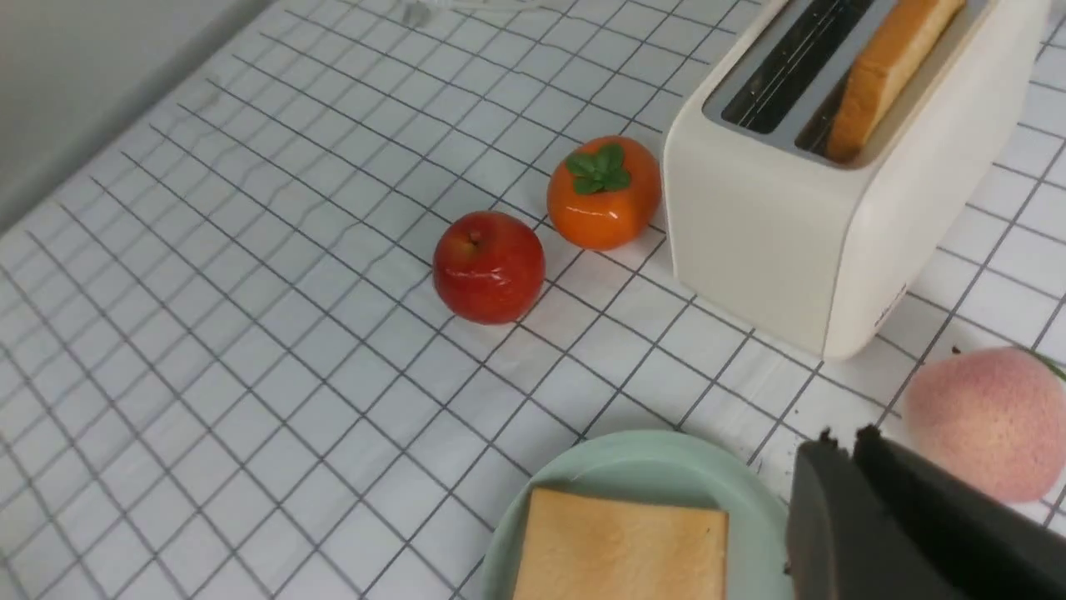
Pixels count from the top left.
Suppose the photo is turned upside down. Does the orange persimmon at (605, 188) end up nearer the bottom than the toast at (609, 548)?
yes
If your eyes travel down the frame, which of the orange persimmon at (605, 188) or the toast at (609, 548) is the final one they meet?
the toast
